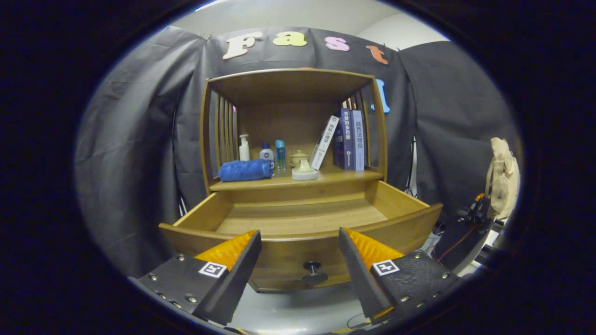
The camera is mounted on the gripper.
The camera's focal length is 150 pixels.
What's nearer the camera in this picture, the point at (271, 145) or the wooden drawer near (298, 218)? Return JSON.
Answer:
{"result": "wooden drawer near (298, 218)"}
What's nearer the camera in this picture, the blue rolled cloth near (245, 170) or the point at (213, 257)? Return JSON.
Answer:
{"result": "point at (213, 257)"}
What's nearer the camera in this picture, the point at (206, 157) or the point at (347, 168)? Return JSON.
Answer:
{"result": "point at (206, 157)"}
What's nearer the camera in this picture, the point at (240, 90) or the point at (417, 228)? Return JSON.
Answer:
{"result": "point at (417, 228)"}
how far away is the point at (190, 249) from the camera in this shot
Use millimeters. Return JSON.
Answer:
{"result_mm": 177}
